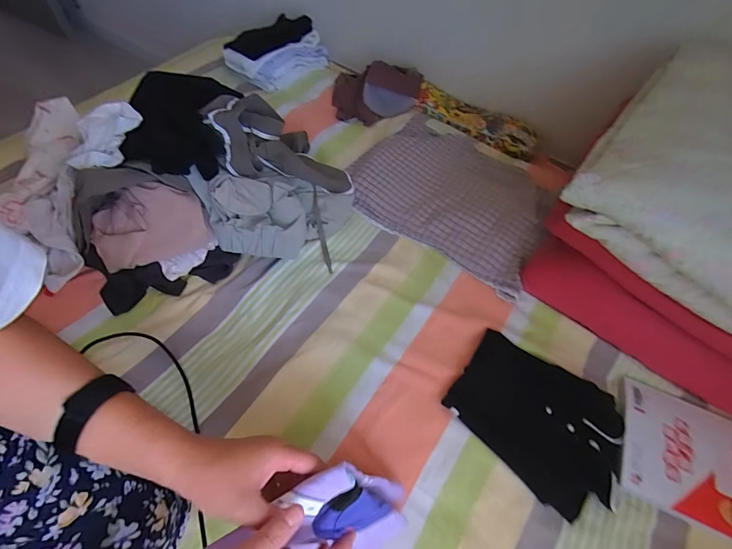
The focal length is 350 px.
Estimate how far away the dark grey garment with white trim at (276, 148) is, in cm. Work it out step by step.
Edges: (219, 96), (339, 193)
Actual size ≈ 31.2 cm
Size in pixels = √((339 - 219)² + (193 - 96)²) = 154 px
Distance = focal length × actual size / size in pixels = 350 × 31.2 / 154 = 70.9 cm
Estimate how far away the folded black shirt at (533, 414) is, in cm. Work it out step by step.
Edges: (458, 376), (618, 479)
Actual size ≈ 27.8 cm
Size in pixels = √((618 - 458)² + (479 - 376)²) = 190 px
Distance = focal length × actual size / size in pixels = 350 × 27.8 / 190 = 51.2 cm
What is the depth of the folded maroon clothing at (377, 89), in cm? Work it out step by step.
Edges: (334, 106), (422, 75)
Actual size ≈ 24.0 cm
Size in pixels = √((422 - 334)² + (106 - 75)²) = 93 px
Distance = focal length × actual size / size in pixels = 350 × 24.0 / 93 = 90.3 cm
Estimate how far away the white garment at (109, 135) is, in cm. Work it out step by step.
Edges: (67, 163), (141, 115)
Actual size ≈ 14.5 cm
Size in pixels = √((141 - 67)² + (163 - 115)²) = 88 px
Distance = focal length × actual size / size in pixels = 350 × 14.5 / 88 = 57.7 cm
